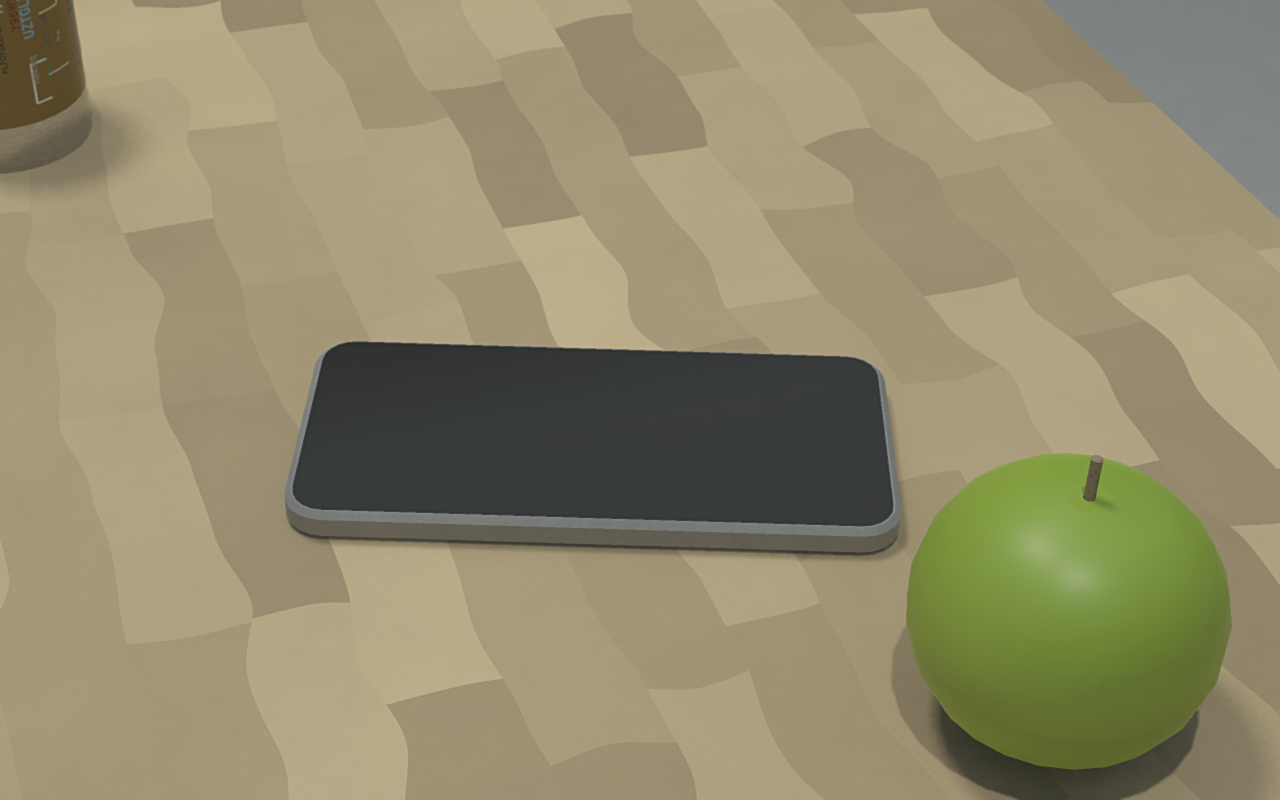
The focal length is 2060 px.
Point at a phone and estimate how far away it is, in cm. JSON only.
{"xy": [596, 448], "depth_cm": 51.4}
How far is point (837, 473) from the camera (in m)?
0.51
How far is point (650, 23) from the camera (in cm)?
71.3
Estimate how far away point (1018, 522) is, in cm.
41.7
